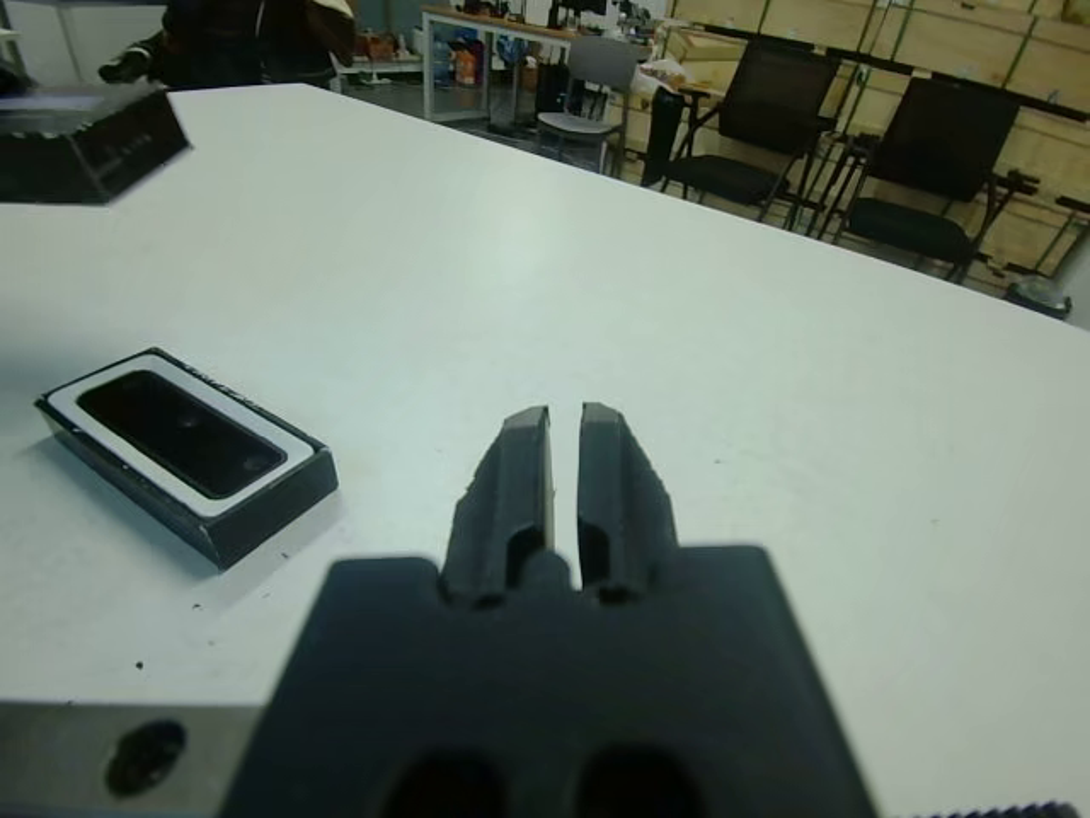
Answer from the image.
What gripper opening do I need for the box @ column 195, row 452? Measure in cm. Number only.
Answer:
5.3
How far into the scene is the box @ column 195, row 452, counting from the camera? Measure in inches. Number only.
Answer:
7.1
